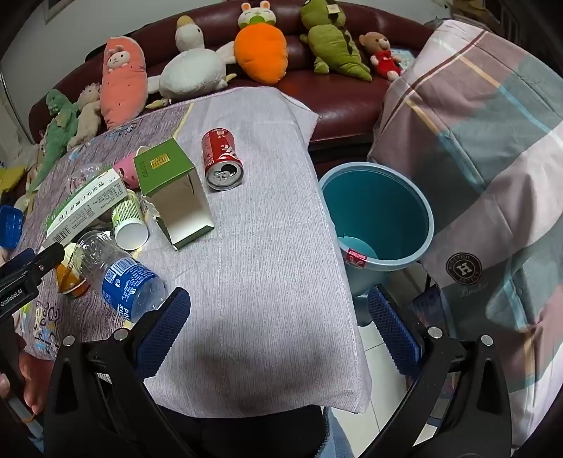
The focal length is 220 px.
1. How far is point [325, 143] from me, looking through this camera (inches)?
25.3in.
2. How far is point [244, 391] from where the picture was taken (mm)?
163mm.
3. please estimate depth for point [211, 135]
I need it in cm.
30.0cm.
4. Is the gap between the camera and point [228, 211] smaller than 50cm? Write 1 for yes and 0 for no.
1
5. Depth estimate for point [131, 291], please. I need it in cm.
16.6cm.
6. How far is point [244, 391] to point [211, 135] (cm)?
33.6cm.
